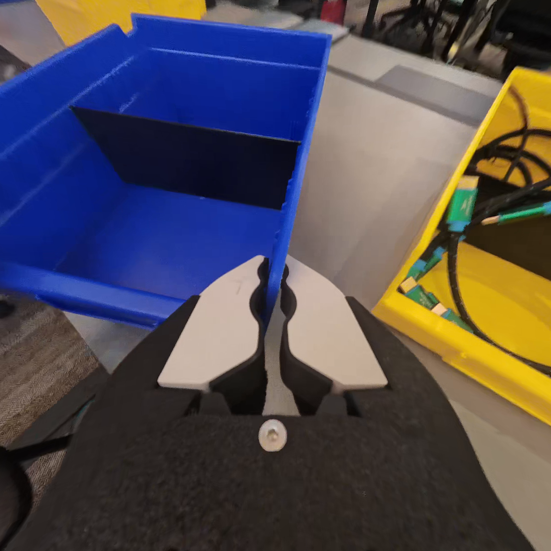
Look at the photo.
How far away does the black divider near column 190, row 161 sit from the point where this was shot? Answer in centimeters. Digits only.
21.0
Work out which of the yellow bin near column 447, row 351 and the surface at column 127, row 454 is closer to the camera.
surface at column 127, row 454
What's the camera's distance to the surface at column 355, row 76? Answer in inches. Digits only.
17.7
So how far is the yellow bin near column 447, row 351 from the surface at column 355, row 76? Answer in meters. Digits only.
0.524
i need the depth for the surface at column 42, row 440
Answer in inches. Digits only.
28.7
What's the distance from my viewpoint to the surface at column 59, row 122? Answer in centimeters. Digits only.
19.1
